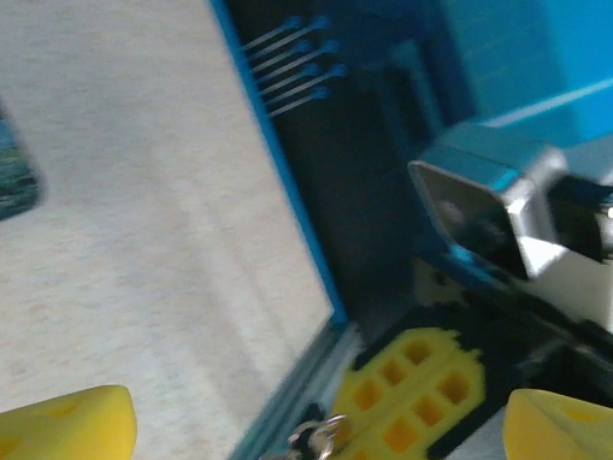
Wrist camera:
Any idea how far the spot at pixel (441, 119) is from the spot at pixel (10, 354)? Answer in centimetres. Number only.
58.7

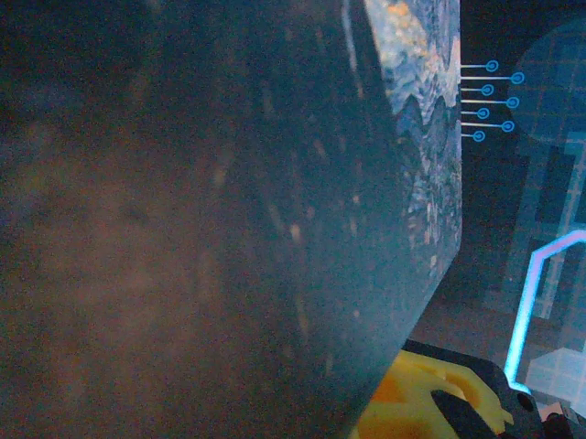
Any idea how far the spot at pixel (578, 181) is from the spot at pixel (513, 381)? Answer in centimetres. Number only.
35.3

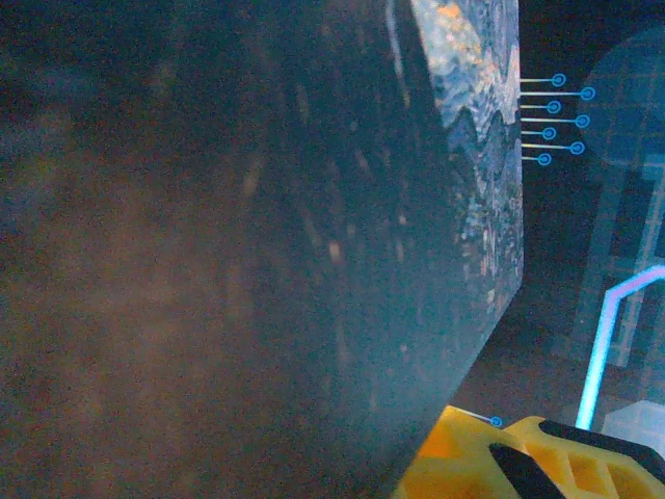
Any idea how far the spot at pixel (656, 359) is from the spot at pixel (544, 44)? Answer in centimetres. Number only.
46.9

